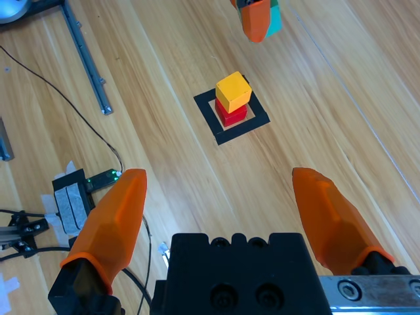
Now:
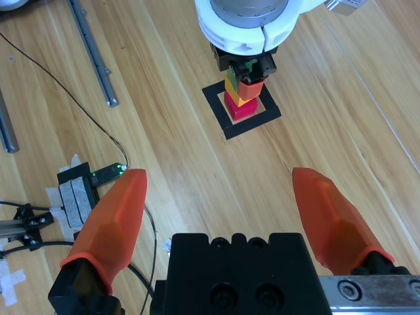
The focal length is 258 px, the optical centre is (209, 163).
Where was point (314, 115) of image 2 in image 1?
[300, 120]
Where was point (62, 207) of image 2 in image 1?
[57, 213]
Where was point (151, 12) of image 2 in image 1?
[144, 24]
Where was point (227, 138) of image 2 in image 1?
[218, 144]
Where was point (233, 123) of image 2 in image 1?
[224, 129]
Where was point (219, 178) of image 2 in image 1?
[211, 182]
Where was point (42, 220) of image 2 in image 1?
[37, 226]
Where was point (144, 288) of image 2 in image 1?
[139, 292]
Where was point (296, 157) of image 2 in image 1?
[285, 161]
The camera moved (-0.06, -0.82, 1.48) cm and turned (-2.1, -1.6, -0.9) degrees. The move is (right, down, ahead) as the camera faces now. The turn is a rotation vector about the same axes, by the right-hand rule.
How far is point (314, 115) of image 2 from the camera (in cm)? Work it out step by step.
Match in image 1: (300, 120)
Lens distortion: small
With the camera's turn undone = (300, 120) rotated by (2.1, 1.6, 0.9) degrees = (310, 111)
Disparity in x = 310 − 314 = -4 px, too small to triangulate
Estimated depth ≈ 43.3 cm
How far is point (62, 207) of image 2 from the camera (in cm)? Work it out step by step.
Match in image 1: (57, 213)
Lens distortion: small
With the camera's turn undone = (57, 213) rotated by (2.1, 1.6, 0.9) degrees = (67, 200)
Disparity in y = 200 − 207 = -7 px, too small to triangulate
Estimated depth ≈ 41.4 cm
